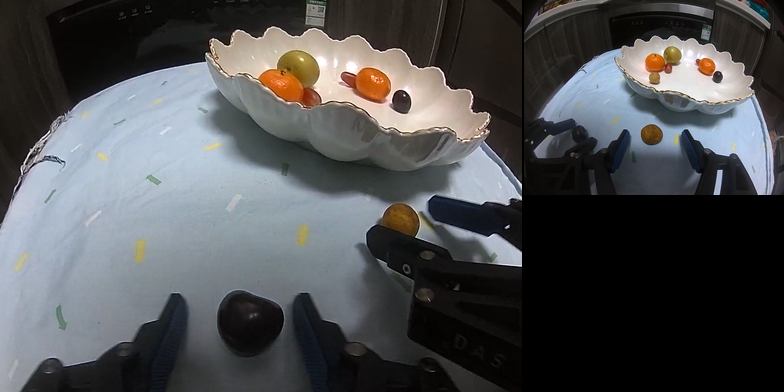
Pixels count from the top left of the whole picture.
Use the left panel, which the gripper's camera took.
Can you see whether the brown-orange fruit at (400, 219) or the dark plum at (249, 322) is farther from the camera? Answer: the brown-orange fruit
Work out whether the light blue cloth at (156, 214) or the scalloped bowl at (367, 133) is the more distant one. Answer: the light blue cloth
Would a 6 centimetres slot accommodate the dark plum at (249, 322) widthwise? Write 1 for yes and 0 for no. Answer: 1
